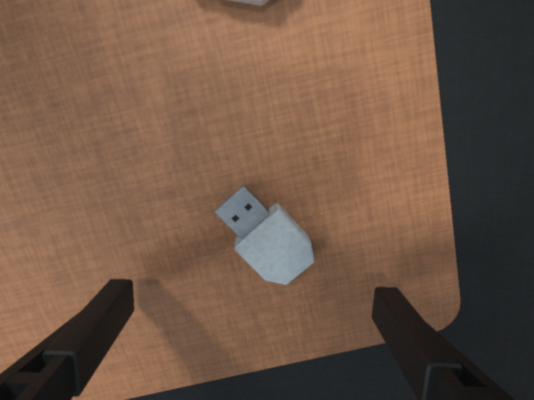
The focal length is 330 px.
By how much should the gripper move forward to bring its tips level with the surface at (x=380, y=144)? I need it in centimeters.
1.1 cm along the approach axis.

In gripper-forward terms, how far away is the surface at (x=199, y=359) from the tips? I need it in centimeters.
Around 1.1 cm forward.

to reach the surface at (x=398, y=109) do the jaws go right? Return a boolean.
true

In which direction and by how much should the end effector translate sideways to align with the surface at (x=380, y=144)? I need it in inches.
I'd say 1.6 in right.

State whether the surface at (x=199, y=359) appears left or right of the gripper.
Going by the photo, left.

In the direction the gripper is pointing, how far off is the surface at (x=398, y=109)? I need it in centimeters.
1.1 cm ahead.

